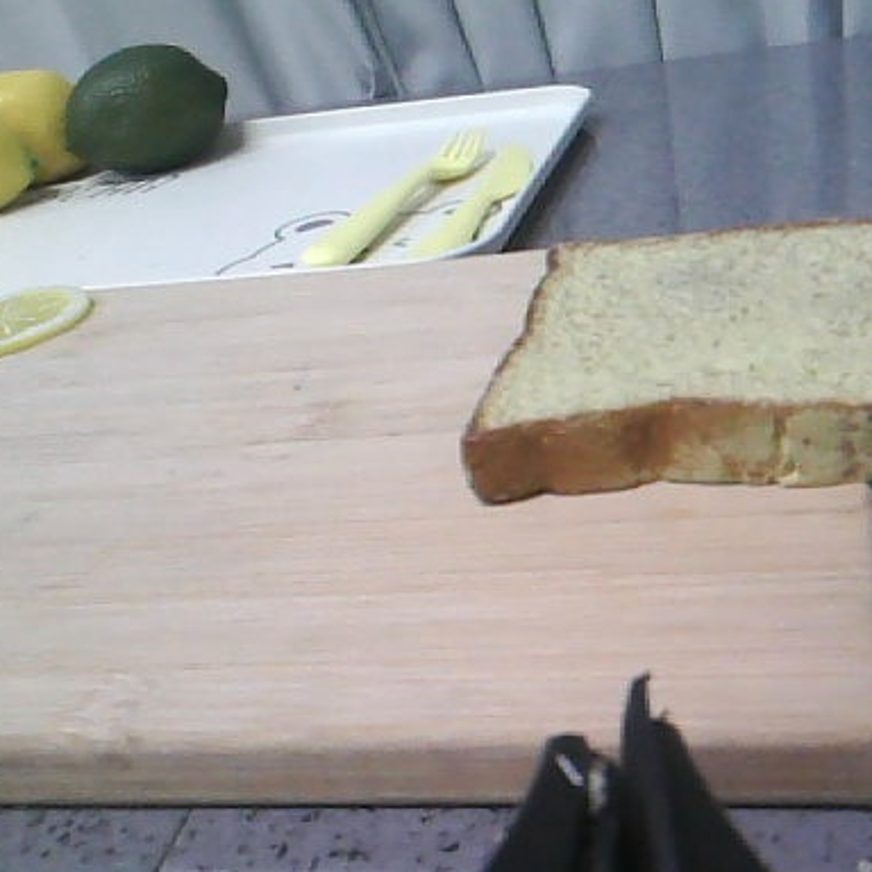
In normalised coordinates running from -1 at the left edge to +1 at the right edge, is the cutting board seen at (x=196, y=568)'s horizontal coordinate negative or positive?
Answer:
negative
From the viewpoint of someone looking out from the camera, is the cutting board seen at (x=196, y=568) on their left or right?
Answer:
left
